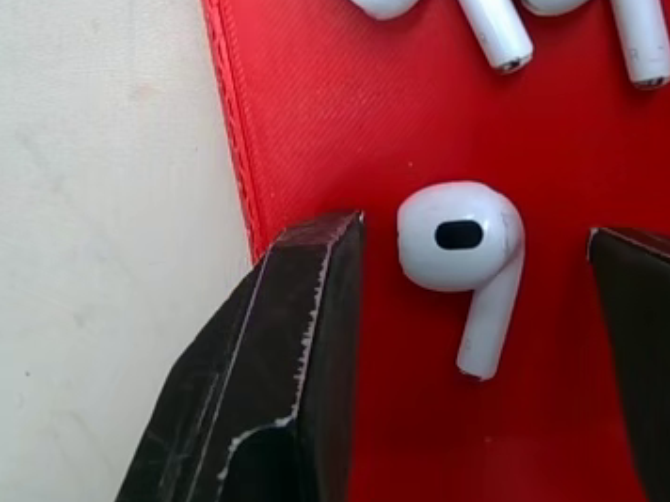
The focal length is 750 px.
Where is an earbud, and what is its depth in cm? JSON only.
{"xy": [458, 226], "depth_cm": 9.5}
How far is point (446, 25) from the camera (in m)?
0.100
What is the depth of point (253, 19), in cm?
9.9
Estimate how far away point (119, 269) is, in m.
0.109
